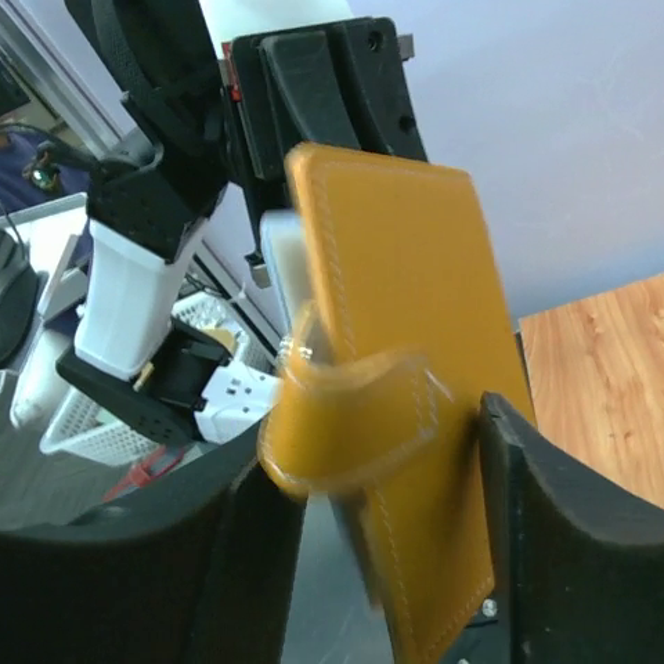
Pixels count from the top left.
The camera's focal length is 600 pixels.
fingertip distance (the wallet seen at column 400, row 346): 25 mm
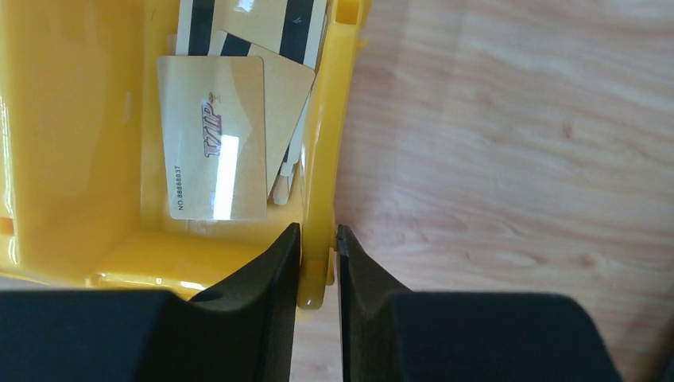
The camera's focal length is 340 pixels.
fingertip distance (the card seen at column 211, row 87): 95 mm
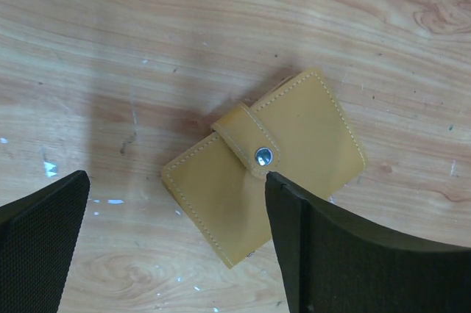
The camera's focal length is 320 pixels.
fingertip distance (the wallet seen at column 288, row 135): 69 mm
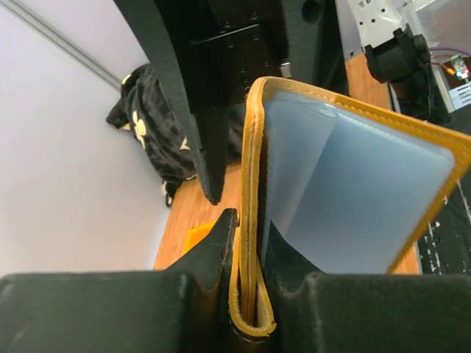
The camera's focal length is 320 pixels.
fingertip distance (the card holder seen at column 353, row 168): 52 mm
